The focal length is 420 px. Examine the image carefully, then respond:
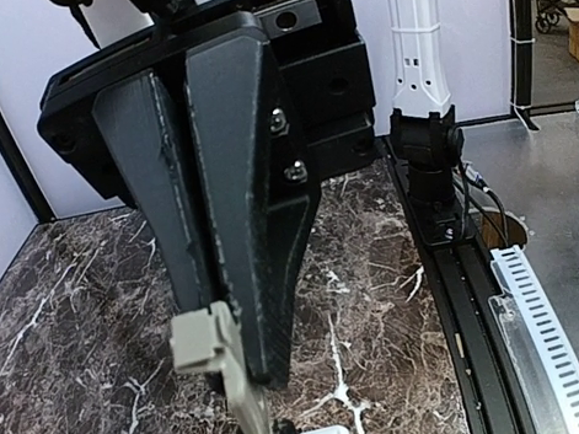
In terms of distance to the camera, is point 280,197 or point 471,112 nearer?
point 280,197

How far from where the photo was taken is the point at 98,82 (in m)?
0.101

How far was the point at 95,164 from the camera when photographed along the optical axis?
120 mm

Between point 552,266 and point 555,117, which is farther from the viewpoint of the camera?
point 555,117

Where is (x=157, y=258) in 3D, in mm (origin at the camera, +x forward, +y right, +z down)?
(603, -195, 62)

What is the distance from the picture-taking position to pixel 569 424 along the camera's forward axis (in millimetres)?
286

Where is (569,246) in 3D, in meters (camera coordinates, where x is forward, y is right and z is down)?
(0.446, 0.350, 0.037)

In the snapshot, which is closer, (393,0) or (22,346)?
(393,0)

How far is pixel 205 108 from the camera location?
89 mm

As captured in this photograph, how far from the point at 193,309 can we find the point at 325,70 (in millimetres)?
78

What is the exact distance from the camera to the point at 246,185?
0.273 feet

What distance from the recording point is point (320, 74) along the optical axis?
11.9 centimetres

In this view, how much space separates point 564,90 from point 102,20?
3.010 metres

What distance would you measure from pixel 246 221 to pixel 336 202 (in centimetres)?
54.8

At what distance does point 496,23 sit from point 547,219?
0.361m

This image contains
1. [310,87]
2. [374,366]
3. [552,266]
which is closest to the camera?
[310,87]

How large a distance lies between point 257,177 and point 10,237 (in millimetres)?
856

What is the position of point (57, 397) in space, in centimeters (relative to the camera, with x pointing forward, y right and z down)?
(42.3, -27.7, 22.1)

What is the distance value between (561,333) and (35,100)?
920 mm

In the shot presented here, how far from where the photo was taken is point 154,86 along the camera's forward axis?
0.095 metres

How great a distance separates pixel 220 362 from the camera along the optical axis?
70 millimetres

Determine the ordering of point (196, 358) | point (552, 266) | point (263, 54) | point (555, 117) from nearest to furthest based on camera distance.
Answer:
1. point (196, 358)
2. point (263, 54)
3. point (552, 266)
4. point (555, 117)

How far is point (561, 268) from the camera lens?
42.6cm
